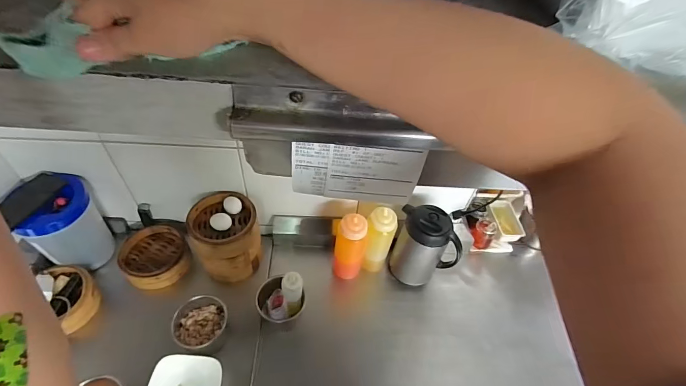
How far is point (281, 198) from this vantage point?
1.013 metres

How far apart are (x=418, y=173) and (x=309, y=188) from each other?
0.099 m

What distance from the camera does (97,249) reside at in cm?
94.9

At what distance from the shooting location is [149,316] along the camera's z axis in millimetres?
1008

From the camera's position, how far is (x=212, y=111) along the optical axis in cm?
25.8

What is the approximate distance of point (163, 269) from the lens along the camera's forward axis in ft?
3.057

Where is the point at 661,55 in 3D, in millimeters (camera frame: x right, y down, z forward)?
(257, -111, 284)

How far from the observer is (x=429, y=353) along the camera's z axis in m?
0.924

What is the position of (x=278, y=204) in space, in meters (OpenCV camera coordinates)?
(-0.187, 0.035, 1.020)

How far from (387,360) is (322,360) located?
0.659ft

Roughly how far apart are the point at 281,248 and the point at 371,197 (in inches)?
33.89

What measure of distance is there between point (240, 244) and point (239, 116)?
26.05 inches

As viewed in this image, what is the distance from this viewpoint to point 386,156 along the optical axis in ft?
0.956

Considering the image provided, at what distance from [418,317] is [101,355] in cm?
85.9

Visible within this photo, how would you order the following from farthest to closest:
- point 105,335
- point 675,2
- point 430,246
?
1. point 105,335
2. point 430,246
3. point 675,2

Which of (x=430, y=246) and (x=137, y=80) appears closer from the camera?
(x=137, y=80)

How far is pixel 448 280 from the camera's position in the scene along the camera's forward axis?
1.020 metres

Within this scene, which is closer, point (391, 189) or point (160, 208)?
point (391, 189)

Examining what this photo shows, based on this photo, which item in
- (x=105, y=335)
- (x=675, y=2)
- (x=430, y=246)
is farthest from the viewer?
(x=105, y=335)

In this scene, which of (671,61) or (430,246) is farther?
(430,246)

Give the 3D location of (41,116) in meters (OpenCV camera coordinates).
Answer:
(-0.229, -0.058, 0.267)

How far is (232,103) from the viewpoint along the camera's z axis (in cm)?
25.2

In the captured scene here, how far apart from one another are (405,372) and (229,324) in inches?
18.91
